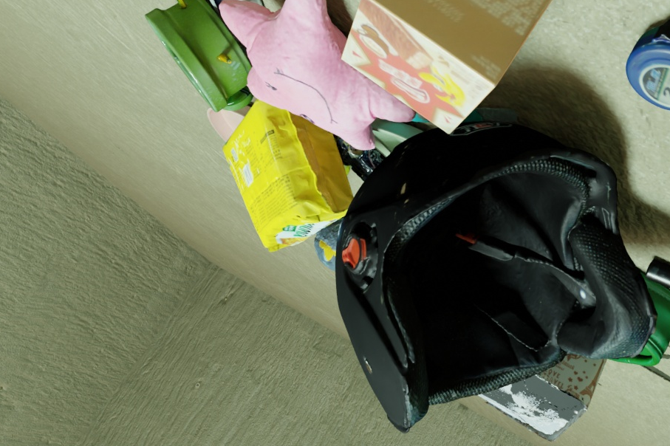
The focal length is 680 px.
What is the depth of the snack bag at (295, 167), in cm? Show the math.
Edges: (256, 100), (313, 235)
Actual size ≈ 16.7 cm
Apparent size = √((313 - 256)² + (235 - 100)²) = 147 px
Distance = focal length · actual size / apparent size = 680 · 16.7 / 147 = 77.3 cm
